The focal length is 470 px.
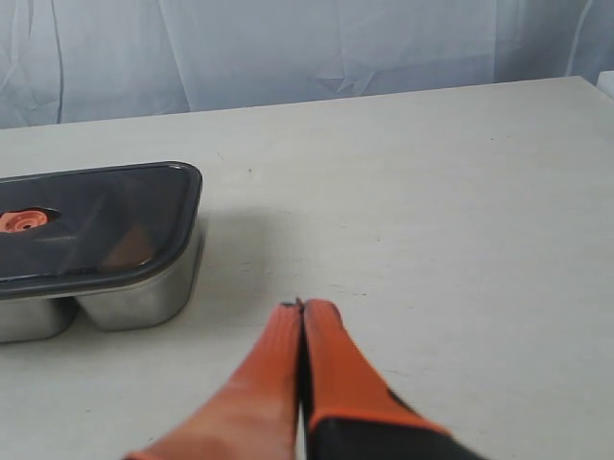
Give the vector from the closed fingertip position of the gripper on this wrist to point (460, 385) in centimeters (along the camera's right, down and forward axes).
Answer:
(9.6, 7.6, 17.3)

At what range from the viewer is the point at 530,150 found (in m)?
0.51

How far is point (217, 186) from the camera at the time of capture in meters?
0.51

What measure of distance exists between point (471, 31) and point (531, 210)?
14.98 inches

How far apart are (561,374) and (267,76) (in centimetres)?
58.0

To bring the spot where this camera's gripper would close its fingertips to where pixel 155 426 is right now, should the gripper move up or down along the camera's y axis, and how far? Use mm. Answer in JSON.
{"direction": "down", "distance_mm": 99}

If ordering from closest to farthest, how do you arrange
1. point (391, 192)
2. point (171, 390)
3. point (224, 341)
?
point (171, 390) < point (224, 341) < point (391, 192)

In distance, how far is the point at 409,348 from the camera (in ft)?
1.04

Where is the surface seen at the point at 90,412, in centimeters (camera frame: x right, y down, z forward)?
(-13.5, 12.7, 30.1)

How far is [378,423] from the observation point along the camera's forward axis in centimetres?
6.8

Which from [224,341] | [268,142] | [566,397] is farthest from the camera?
[268,142]

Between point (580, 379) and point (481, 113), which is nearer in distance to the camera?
point (580, 379)

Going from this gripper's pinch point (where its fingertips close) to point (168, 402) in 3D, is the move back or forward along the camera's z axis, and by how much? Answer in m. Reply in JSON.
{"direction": "forward", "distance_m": 0.182}

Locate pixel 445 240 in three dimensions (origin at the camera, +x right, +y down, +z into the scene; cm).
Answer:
(11.9, 2.5, 40.3)

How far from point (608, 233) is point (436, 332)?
18.3 centimetres

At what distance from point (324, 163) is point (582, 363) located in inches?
12.22

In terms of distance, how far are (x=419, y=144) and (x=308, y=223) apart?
0.18 metres

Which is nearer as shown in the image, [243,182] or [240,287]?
[240,287]

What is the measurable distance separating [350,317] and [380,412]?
278mm

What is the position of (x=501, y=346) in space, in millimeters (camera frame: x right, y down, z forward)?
(129, 89, 313)

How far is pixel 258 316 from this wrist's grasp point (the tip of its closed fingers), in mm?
239

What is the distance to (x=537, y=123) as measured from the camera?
0.55 meters

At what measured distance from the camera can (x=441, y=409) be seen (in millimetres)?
281

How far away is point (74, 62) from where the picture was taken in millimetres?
719

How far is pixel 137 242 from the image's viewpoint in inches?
13.05

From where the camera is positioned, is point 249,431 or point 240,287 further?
point 240,287

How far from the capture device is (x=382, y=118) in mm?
600
